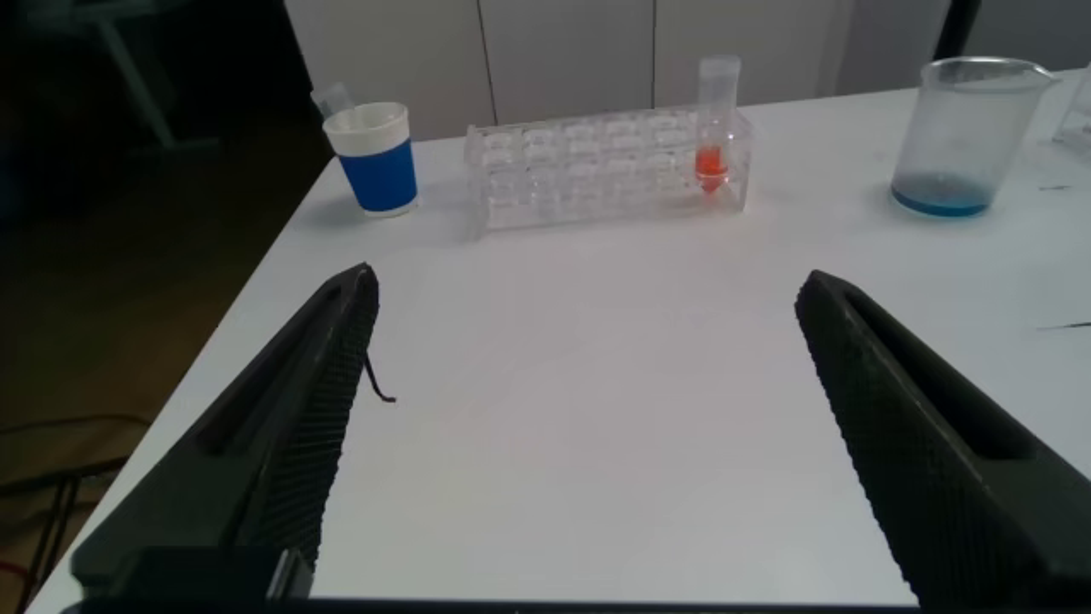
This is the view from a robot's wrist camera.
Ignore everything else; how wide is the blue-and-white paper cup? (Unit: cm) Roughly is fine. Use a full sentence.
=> Width-wise, the blue-and-white paper cup comes in at 6 centimetres.
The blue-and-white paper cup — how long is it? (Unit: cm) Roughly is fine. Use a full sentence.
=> The physical length of the blue-and-white paper cup comes to roughly 11 centimetres.
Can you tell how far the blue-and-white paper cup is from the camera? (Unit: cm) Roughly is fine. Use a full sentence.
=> The range from the camera to the blue-and-white paper cup is 50 centimetres.
